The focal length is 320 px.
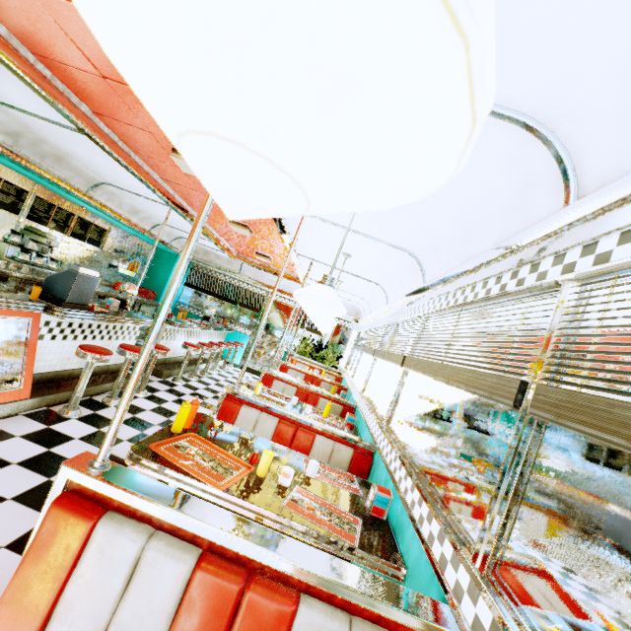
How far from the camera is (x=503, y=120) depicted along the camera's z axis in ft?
4.53

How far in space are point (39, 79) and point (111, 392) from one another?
3.57m

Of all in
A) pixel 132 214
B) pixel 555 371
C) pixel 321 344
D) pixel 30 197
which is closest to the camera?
pixel 555 371

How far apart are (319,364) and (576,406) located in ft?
27.5

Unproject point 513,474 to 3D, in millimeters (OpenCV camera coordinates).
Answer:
(768, 619, 1226)

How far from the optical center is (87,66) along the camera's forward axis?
8.05 feet

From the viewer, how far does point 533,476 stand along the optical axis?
1166 mm

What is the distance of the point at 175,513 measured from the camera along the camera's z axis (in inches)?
47.9

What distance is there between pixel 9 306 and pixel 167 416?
7.77 ft

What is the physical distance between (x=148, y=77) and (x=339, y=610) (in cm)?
160

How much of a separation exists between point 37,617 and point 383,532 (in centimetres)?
168

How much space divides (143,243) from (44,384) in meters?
6.01

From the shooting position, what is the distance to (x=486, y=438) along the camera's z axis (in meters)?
1.53

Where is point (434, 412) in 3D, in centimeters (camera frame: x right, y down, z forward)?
(84, 69, 223)

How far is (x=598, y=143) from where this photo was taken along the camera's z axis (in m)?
1.19

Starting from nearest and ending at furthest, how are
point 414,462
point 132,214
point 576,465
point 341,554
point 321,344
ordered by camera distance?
point 576,465 < point 341,554 < point 414,462 < point 132,214 < point 321,344

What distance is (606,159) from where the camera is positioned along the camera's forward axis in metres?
1.17

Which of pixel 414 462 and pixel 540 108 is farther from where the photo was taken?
pixel 414 462

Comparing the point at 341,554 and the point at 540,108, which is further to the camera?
the point at 341,554

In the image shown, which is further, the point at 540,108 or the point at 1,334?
the point at 1,334

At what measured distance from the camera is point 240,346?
32.3 feet

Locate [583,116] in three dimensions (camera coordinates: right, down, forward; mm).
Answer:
(1014, -753, 1195)

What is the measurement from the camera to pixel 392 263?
399 cm
